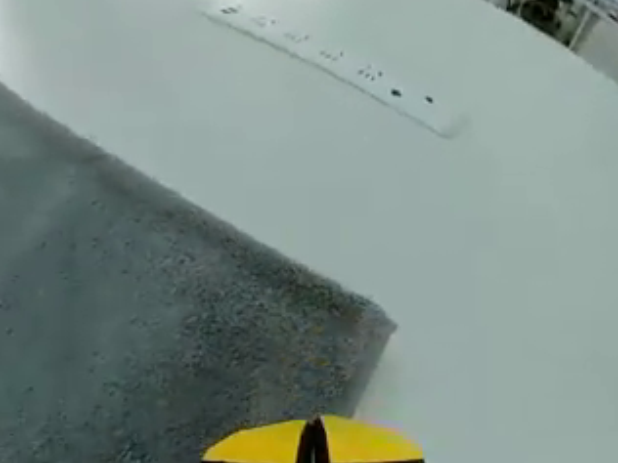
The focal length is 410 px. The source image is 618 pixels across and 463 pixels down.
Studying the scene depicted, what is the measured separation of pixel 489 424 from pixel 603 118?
521 millimetres

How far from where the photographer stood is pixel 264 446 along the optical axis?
91mm

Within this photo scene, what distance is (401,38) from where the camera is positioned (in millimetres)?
429

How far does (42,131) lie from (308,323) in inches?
8.10

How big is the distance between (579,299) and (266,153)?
232 millimetres

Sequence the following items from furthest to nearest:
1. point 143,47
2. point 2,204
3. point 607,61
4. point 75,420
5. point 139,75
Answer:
point 607,61
point 143,47
point 139,75
point 2,204
point 75,420

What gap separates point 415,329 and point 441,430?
2.09 inches

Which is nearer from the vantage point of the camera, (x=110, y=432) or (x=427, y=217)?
(x=110, y=432)

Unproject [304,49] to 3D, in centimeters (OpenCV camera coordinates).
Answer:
(-0.4, -16.7, 35.5)

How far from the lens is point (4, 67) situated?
265mm

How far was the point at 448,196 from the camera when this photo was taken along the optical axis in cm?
26.9

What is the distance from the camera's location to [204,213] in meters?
0.210

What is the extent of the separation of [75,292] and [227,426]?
9.1 cm

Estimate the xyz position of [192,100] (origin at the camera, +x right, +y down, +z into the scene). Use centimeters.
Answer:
(-8.2, -9.3, 27.5)

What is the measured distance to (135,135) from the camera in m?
0.242

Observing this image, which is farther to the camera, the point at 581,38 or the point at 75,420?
the point at 581,38

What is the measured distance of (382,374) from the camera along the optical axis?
0.179m

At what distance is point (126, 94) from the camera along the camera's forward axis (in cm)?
26.6

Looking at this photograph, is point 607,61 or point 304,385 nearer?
point 304,385

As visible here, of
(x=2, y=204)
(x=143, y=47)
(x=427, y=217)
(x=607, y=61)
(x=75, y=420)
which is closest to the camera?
(x=75, y=420)

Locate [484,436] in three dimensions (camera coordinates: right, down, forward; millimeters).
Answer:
(84, 97, 167)

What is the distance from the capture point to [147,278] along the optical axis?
17.9cm

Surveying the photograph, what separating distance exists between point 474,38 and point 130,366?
1.880 feet
